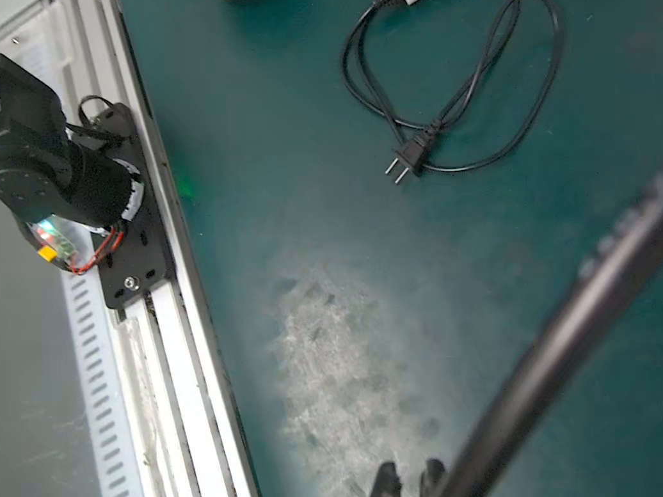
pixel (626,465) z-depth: 25 centimetres
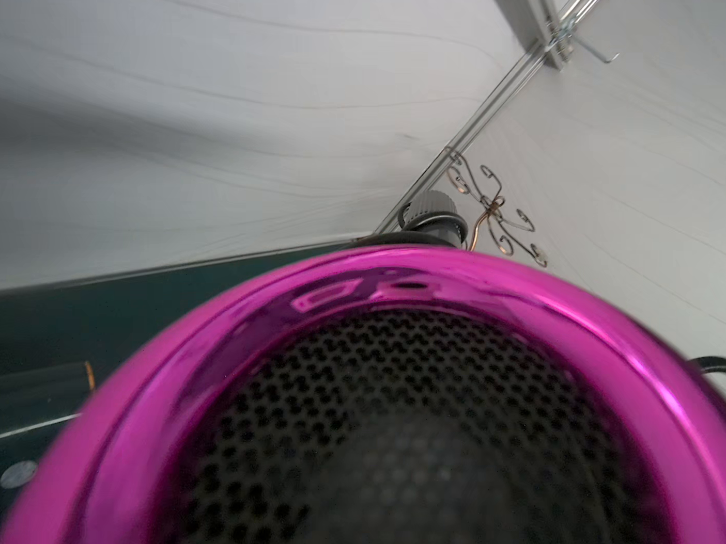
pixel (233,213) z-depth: 54 centimetres
